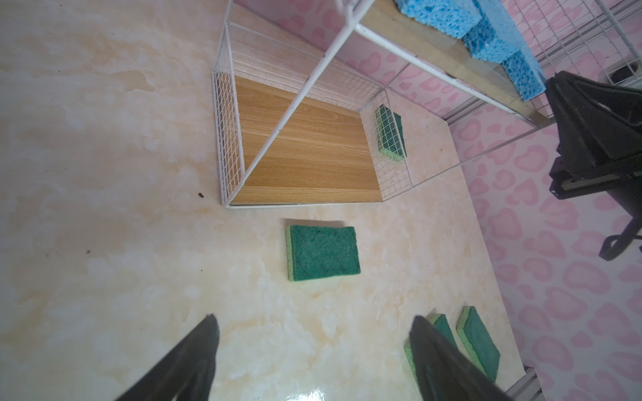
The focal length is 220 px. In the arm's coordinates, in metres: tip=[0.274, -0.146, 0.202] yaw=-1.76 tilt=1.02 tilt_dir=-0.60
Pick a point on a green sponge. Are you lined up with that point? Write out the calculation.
Green sponge: pixel (322, 248)
Spot straight below the gripper: (216, 315)
Gap right in the picture ≈ 0.124 m
Gap up in the picture ≈ 0.079 m
Picture right, in the arm's axes = (cos(yaw), sin(yaw)) = (cos(-1.76), sin(-1.76)) = (-0.188, -0.982)
Picture up, in the arm's axes = (-sin(yaw), cos(yaw)) = (0.982, -0.188)
Move = gap right × picture right + gap up × picture up = 0.124 × (-0.188, -0.982) + 0.079 × (0.982, -0.188) = (0.054, -0.137) m
Target = tip + move = (0.274, -0.146) + (0.054, -0.137) = (0.328, -0.283) m
Length of the move = √(0.054² + (-0.137)²) = 0.147 m
Lined up (within 0.02 m)? 0.147 ≥ 0.02, so no
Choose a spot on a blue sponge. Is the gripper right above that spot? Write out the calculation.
Blue sponge: pixel (451, 15)
Spot straight below the gripper: (216, 315)
Gap right in the picture ≈ 0.044 m
Gap up in the picture ≈ 0.143 m
Picture right, in the arm's axes = (cos(yaw), sin(yaw)) = (cos(-1.76), sin(-1.76)) = (-0.188, -0.982)
Picture up, in the arm's axes = (-sin(yaw), cos(yaw)) = (0.982, -0.188)
Move = gap right × picture right + gap up × picture up = 0.044 × (-0.188, -0.982) + 0.143 × (0.982, -0.188) = (0.132, -0.070) m
Target = tip + move = (0.274, -0.146) + (0.132, -0.070) = (0.406, -0.216) m
Length of the move = √(0.132² + (-0.070)²) = 0.149 m
Lined up (within 0.02 m)? 0.149 ≥ 0.02, so no
